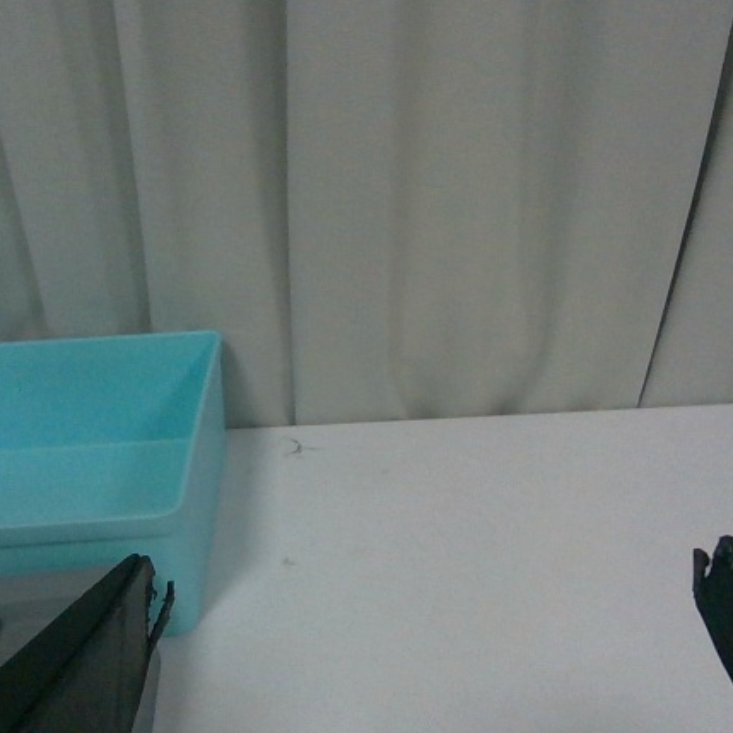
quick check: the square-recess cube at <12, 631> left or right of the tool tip The square-recess cube at <12, 631>? left.
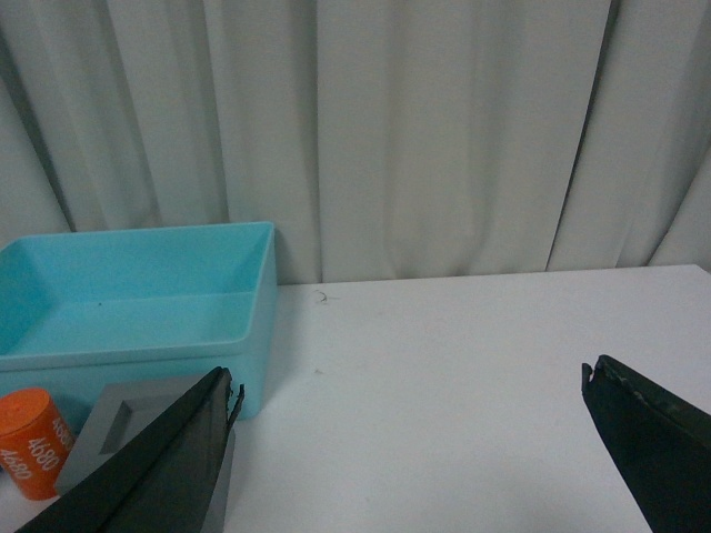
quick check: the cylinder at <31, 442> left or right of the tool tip The cylinder at <31, 442>? left.
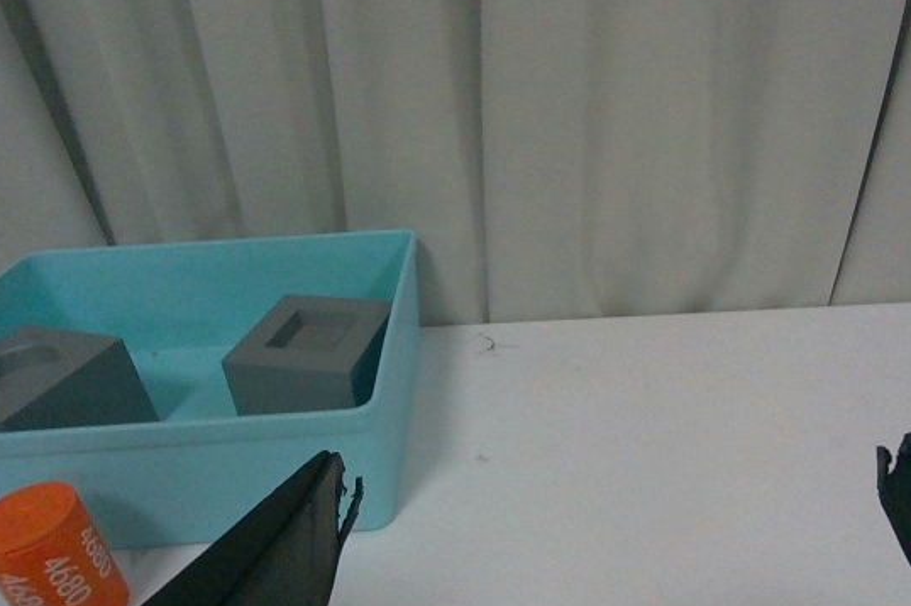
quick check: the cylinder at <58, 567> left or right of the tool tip The cylinder at <58, 567>? left.
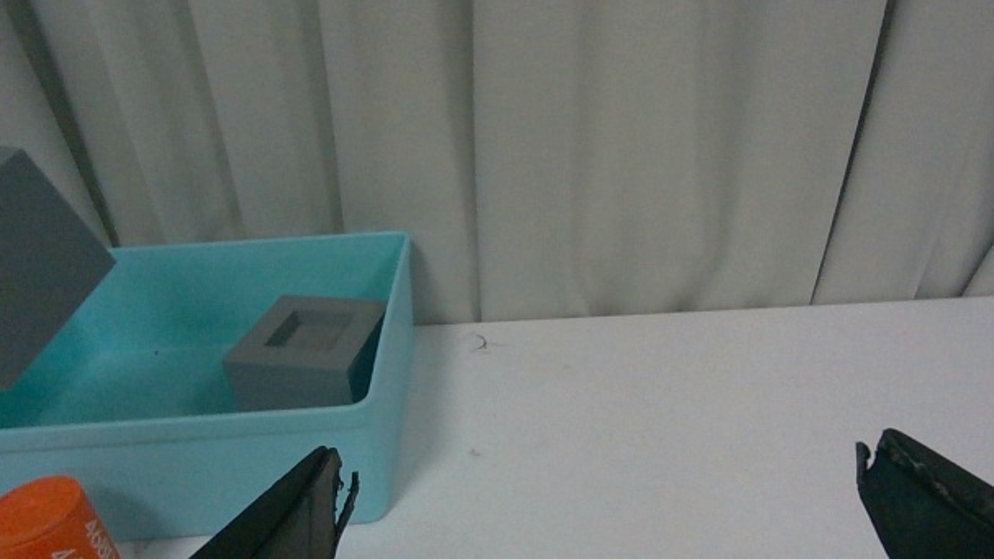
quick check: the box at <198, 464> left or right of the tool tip The box at <198, 464>? left.
